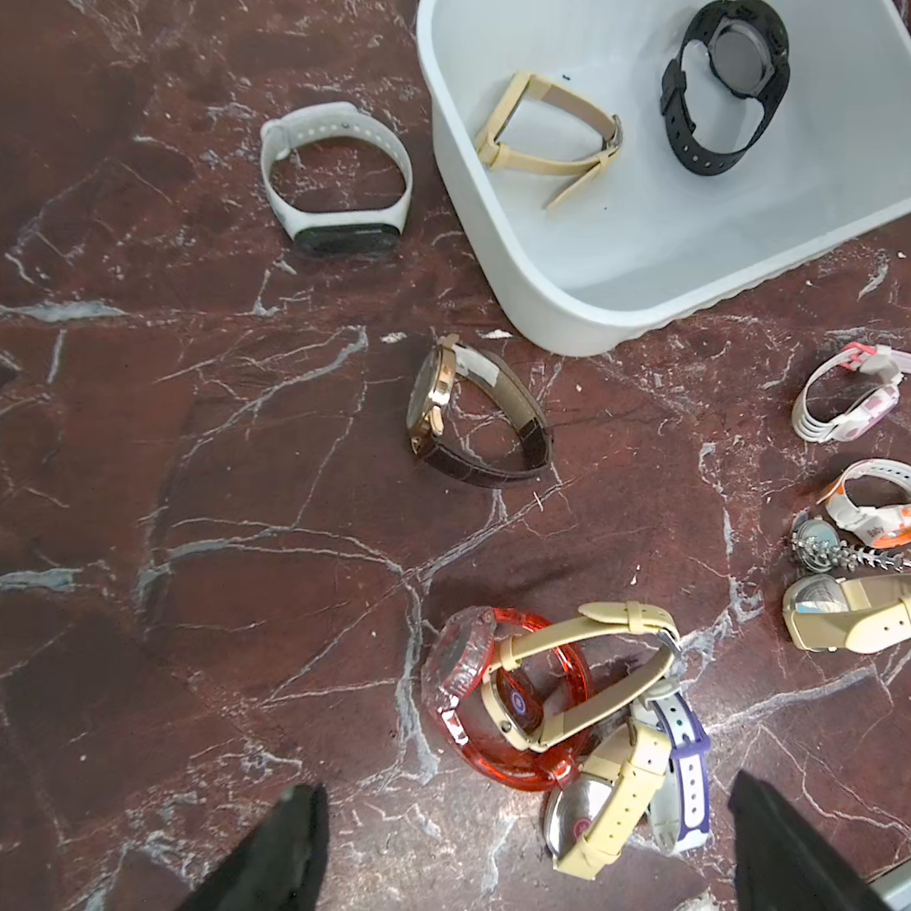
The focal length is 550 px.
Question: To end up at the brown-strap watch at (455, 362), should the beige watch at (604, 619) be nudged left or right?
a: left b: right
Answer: a: left

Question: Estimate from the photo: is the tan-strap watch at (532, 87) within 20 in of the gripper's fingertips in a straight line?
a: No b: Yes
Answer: b: Yes

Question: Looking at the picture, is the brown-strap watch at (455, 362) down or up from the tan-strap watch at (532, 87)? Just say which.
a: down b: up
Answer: a: down

